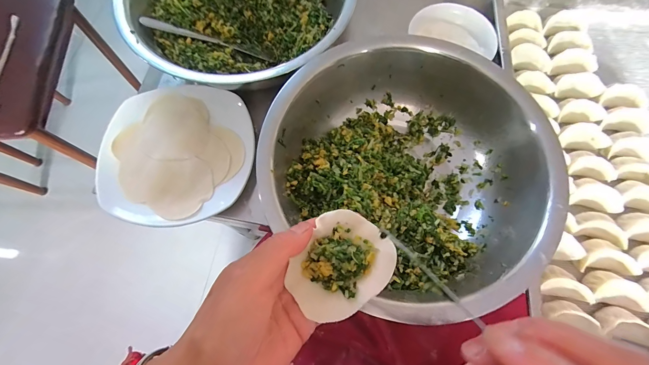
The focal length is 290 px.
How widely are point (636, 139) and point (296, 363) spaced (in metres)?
0.489

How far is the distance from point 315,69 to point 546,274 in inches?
12.50

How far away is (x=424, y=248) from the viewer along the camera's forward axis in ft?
0.920

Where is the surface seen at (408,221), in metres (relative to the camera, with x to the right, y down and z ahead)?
(0.084, 0.039, 0.285)

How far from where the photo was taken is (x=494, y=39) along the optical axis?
366mm

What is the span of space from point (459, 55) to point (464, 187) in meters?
0.151

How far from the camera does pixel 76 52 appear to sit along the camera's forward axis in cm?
105.8

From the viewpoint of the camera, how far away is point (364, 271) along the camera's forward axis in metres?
0.208

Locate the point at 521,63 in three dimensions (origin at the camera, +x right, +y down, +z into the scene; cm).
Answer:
(26.5, -16.0, 38.7)

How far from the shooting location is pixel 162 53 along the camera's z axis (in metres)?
0.355

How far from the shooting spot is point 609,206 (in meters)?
0.328

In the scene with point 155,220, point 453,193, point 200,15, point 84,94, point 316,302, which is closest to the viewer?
point 316,302

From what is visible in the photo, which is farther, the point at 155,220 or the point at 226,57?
the point at 226,57

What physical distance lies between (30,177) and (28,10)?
625 mm

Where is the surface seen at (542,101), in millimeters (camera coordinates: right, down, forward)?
(279, -104, 368)

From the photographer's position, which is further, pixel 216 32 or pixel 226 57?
pixel 216 32

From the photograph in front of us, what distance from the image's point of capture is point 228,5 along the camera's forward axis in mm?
394

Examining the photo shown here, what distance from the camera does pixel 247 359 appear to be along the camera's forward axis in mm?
161

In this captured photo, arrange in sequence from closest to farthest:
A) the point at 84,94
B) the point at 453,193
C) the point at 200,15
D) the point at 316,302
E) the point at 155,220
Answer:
the point at 316,302
the point at 155,220
the point at 453,193
the point at 200,15
the point at 84,94

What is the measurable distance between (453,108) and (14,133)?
0.812 meters

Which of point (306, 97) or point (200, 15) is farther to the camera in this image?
point (200, 15)

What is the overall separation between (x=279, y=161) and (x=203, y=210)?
0.369ft

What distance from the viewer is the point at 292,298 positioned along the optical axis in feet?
0.672
